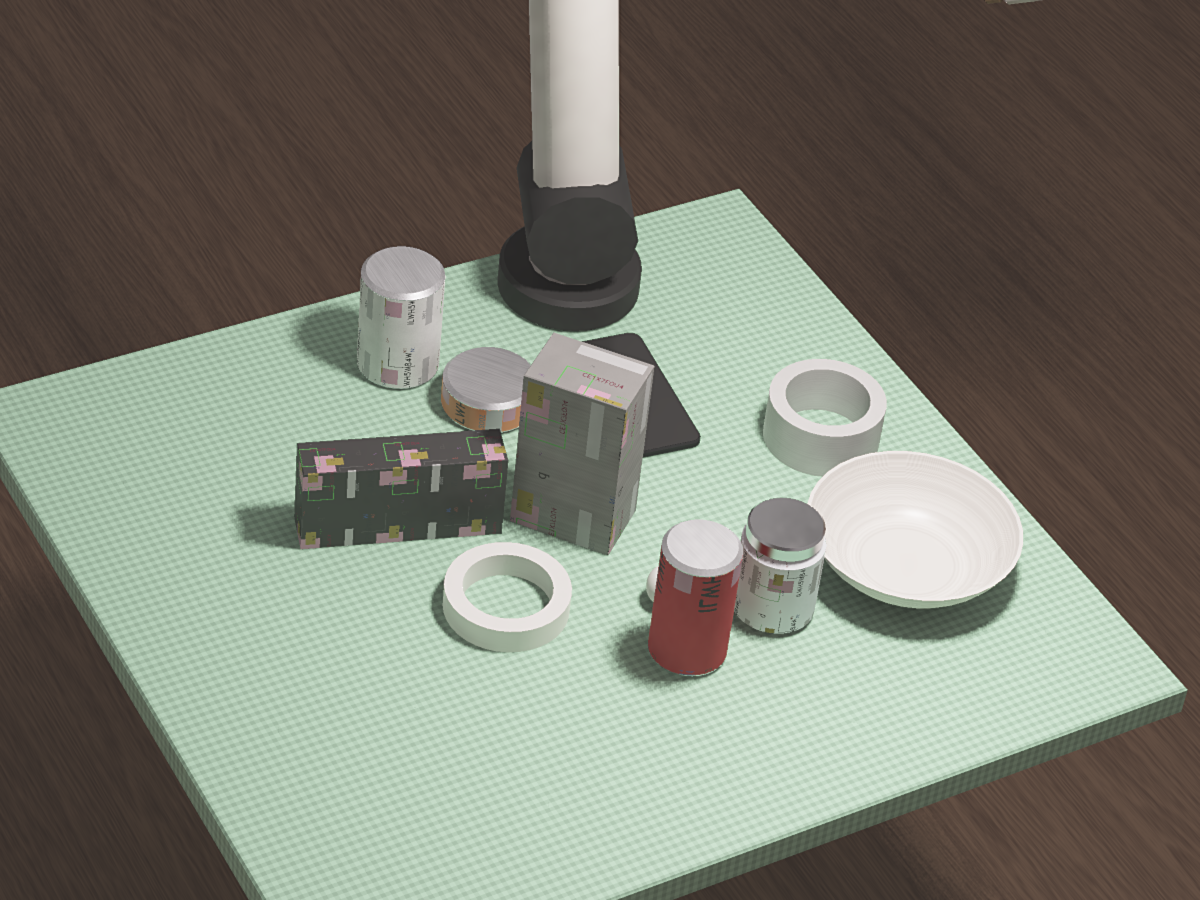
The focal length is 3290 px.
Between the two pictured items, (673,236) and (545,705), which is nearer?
(545,705)

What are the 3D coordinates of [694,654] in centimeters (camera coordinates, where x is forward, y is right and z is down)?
(268.2, 7.7, 16.6)

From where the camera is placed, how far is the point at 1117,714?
2716 millimetres

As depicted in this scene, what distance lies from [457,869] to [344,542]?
366 millimetres

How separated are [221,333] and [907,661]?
70.2cm

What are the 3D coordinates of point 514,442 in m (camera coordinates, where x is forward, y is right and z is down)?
(2.900, -0.075, -0.007)

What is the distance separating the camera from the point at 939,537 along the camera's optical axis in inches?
112.18

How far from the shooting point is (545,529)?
9.226 feet

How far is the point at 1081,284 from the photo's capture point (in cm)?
425.1

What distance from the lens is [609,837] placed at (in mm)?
2566

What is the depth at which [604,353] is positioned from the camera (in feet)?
8.998

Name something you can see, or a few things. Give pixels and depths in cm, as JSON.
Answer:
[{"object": "box", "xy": [400, 488], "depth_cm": 275.1}]

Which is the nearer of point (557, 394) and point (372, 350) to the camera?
point (557, 394)

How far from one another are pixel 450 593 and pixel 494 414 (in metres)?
0.227

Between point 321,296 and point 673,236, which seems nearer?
point 673,236

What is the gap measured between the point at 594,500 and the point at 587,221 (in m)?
0.304

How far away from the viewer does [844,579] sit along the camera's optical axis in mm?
2760

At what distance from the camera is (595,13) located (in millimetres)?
2820
